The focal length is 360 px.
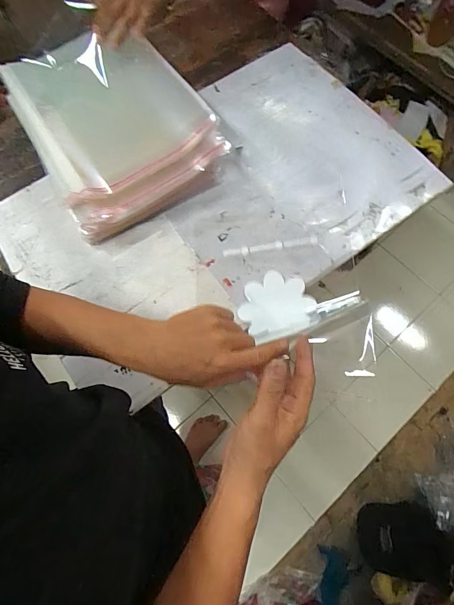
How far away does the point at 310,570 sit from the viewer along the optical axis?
1.10 metres

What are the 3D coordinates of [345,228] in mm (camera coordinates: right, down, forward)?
(198, -124, 585)

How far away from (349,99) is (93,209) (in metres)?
0.53

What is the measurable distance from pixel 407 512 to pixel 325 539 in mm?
269

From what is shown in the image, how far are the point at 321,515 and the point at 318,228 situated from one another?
3.360ft

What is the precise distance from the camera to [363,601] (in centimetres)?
106.0

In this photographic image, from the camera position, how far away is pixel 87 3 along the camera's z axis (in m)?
0.68

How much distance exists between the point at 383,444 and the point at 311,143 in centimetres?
99.6

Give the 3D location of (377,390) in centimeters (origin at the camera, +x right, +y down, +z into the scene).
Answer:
(51.9, 30.1, 122.8)

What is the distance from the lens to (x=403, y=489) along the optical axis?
1.15 meters

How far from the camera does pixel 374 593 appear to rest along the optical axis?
3.481 ft

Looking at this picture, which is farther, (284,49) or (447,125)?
(447,125)

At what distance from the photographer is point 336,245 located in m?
0.58

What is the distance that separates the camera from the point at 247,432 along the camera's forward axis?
340 millimetres

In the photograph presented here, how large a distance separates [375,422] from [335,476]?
222 mm

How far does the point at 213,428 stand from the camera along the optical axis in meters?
1.28

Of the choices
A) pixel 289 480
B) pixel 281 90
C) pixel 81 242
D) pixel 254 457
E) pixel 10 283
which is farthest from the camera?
pixel 289 480

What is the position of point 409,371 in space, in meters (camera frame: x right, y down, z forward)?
(0.619, 0.233, 1.203)

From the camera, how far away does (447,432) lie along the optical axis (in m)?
1.19

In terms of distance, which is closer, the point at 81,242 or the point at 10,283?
the point at 10,283

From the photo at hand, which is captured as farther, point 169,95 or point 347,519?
point 347,519

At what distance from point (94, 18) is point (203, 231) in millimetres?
510

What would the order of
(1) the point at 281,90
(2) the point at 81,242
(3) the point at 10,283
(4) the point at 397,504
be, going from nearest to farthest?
(3) the point at 10,283, (2) the point at 81,242, (1) the point at 281,90, (4) the point at 397,504
